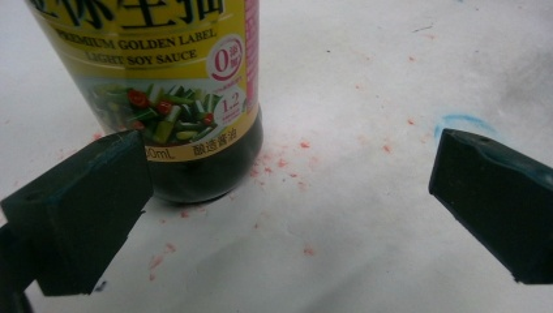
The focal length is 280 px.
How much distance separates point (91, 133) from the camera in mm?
185

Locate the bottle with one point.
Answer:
[183,98]
